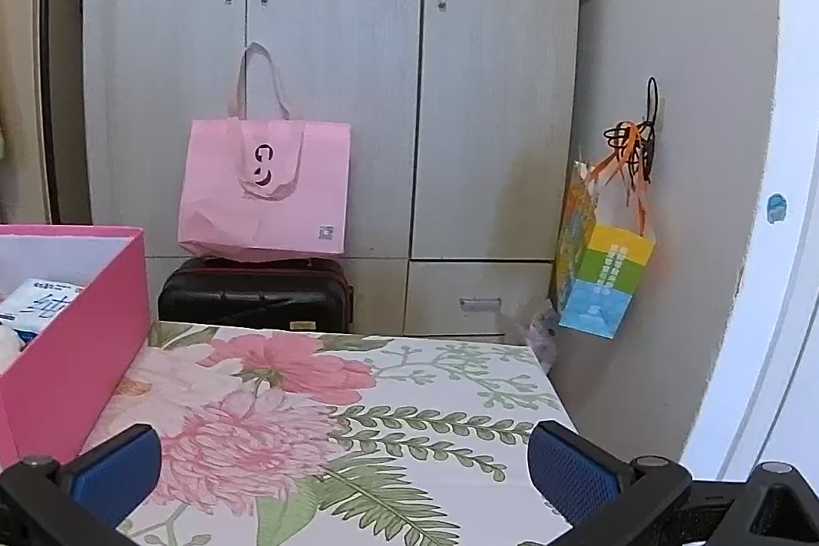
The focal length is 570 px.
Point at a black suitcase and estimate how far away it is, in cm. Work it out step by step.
Position in the image: (258, 297)
Edge pixels: (161, 288), (353, 297)
Span in the image = sqrt((353 - 161)^2 + (297 - 288)^2) = 192 px
Physical span ≈ 36.0 cm
Depth = focal length * physical span / span in the image = 570 * 36.0 / 192 = 106.9 cm
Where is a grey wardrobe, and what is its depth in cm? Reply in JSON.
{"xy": [335, 24], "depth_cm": 103.6}
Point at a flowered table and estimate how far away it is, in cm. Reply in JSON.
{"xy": [335, 431], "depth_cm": 43.6}
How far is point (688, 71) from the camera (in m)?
0.691
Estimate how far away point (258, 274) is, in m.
1.065
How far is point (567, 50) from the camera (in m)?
1.070
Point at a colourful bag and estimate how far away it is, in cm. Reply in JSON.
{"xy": [603, 263], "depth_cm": 80.8}
